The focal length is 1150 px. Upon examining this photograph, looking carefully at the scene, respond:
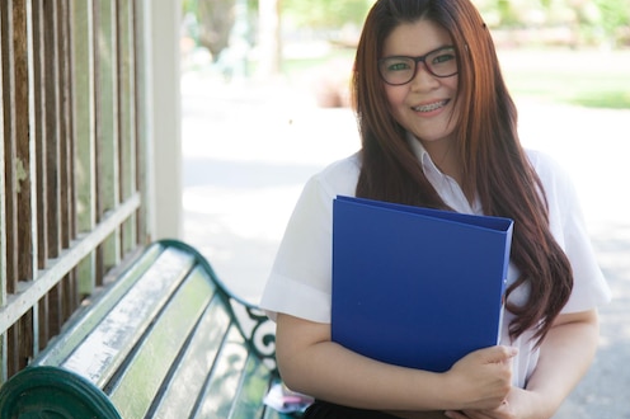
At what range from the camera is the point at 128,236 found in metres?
5.31

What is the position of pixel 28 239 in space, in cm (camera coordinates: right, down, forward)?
(-84, 9, 336)

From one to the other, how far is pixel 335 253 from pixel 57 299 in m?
1.67

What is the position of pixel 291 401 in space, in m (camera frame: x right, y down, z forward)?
(-0.09, 0.71, 4.24)

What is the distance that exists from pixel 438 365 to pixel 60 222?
1754 millimetres

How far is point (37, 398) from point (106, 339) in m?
0.66

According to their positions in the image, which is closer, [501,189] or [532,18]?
[501,189]

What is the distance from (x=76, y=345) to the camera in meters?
3.04

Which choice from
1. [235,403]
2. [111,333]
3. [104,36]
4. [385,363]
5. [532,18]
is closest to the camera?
[385,363]

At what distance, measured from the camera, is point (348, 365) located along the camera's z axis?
8.23 ft

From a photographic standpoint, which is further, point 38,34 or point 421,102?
point 38,34

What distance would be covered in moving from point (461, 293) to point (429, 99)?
0.53 meters

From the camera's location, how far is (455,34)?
261cm

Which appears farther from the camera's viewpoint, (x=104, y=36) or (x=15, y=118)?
(x=104, y=36)

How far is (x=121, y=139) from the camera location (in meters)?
5.13

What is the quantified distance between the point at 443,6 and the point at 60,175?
69.0 inches

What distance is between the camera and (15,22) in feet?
11.0

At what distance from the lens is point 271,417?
4158 millimetres

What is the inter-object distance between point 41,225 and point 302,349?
134cm

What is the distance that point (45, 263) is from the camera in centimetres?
361

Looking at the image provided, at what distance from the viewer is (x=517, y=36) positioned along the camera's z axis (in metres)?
74.1

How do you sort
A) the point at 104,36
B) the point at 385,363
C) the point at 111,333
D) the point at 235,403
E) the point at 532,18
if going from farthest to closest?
the point at 532,18
the point at 104,36
the point at 235,403
the point at 111,333
the point at 385,363

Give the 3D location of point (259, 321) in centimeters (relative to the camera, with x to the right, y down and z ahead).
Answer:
(-24, 48, 491)
